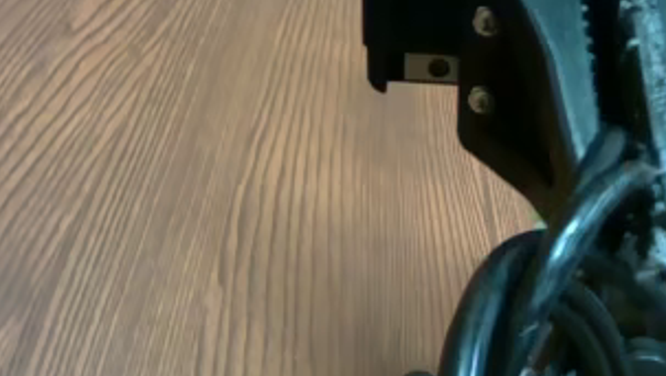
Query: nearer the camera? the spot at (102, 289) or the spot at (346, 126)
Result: The spot at (102, 289).
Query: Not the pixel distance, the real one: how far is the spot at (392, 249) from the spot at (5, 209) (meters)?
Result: 0.258 m.
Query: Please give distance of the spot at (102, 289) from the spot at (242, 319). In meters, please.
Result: 0.084 m.
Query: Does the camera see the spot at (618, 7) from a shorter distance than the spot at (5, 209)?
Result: Yes.
